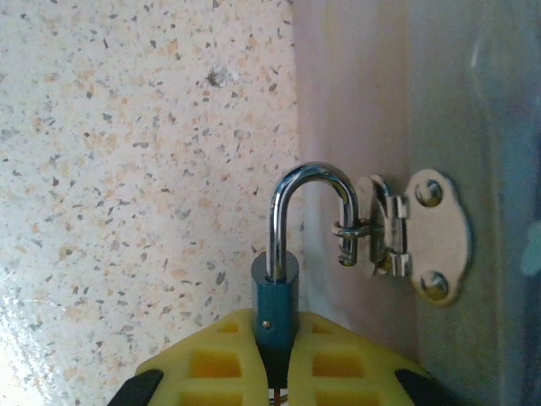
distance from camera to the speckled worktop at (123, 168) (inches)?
4.5 in
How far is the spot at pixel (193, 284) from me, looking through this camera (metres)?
0.122 m
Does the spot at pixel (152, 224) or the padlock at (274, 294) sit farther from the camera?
the spot at pixel (152, 224)
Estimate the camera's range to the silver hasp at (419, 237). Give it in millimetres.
63 mm
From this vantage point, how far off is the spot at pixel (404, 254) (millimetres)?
66 mm
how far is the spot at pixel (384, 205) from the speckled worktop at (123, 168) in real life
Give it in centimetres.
8.6 cm
